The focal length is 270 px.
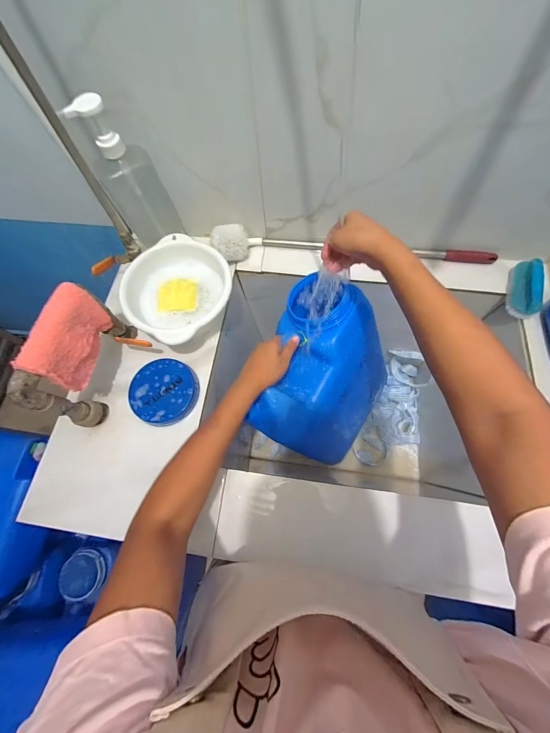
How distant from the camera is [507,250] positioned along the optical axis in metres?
0.54

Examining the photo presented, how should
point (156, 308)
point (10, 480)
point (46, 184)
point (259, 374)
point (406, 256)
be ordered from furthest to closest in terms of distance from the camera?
point (46, 184)
point (10, 480)
point (156, 308)
point (259, 374)
point (406, 256)

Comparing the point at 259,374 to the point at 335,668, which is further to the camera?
the point at 259,374

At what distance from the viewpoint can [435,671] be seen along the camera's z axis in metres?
0.19

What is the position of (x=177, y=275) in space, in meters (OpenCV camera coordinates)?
(-0.202, -0.189, 0.560)

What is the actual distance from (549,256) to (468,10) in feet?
1.42

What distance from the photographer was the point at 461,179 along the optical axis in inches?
16.93

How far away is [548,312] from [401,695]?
2.040ft

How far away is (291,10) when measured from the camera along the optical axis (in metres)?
0.30

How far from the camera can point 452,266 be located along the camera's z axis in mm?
572

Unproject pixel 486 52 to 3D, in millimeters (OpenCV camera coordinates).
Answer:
(247, -366, 315)

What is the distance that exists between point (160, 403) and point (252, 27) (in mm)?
522

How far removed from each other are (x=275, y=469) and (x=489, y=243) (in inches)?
29.82

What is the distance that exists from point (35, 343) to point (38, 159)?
30.17 inches

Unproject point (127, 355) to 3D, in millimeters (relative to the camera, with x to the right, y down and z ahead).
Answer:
(-294, -22, 540)

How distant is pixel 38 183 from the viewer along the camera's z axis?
2.641 feet

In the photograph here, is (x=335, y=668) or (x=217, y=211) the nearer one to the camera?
(x=335, y=668)

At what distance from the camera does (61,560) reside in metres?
0.83

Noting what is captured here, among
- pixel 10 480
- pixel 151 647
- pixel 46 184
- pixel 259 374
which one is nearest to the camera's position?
pixel 151 647

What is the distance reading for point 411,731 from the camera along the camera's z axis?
0.518 ft

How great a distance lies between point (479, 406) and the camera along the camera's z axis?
0.807ft

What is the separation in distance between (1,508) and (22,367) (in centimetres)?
63.2
